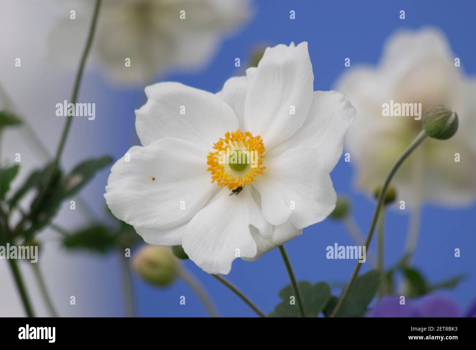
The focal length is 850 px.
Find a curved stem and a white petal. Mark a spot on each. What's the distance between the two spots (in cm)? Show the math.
Curved stem: at (377, 211), depth ≈ 24.6 cm
White petal: at (162, 190), depth ≈ 25.8 cm
Offset in the image plane ≈ 6.4 cm
Depth offset = 25.8 - 24.6 = 1.2 cm
Distance = √(offset in the image plane² + depth offset²) = √(6.4² + 1.2²) = 6.5 cm
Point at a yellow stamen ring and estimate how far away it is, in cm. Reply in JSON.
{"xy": [236, 159], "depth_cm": 25.6}
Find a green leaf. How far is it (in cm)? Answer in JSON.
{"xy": [54, 191], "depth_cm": 32.2}
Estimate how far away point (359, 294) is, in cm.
26.3
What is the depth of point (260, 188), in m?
0.26
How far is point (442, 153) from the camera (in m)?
0.38
